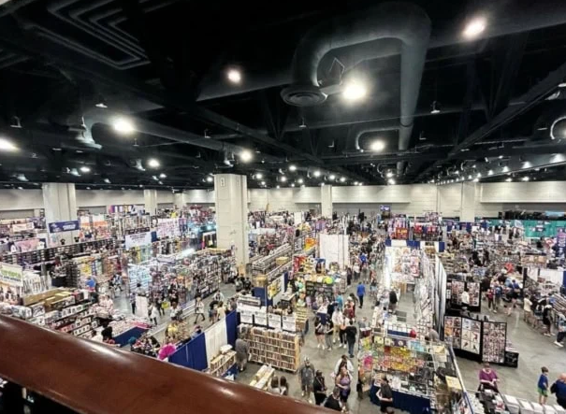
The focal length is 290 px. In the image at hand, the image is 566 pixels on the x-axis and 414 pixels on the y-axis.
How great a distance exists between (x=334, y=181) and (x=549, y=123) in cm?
2349

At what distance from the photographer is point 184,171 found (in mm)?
17591

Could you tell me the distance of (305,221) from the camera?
27056 millimetres

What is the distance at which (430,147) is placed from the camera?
9.37 metres

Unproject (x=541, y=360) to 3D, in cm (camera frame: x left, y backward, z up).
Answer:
(-791, -913, -470)

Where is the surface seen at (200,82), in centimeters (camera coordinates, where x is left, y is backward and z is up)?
(123, -438, 185)

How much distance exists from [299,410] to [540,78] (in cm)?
678

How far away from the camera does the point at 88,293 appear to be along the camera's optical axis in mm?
11625

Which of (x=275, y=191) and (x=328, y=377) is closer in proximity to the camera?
(x=328, y=377)

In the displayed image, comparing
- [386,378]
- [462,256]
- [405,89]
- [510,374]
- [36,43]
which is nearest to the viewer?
[36,43]

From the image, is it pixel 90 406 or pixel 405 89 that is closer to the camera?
pixel 90 406

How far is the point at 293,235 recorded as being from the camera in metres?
21.7

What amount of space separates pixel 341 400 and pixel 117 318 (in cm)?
770

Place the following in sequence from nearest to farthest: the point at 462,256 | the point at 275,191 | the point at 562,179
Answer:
the point at 462,256 → the point at 562,179 → the point at 275,191

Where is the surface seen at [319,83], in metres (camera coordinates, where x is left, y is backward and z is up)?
(-0.42, -3.43, 1.43)

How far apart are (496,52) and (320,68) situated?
2.79 m

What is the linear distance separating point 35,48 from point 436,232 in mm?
20797

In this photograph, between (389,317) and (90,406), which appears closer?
(90,406)

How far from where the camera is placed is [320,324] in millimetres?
9820

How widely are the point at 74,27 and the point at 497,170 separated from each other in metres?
18.0

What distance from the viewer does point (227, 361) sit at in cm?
816

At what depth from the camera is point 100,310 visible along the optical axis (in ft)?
32.7

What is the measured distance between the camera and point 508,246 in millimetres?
18834
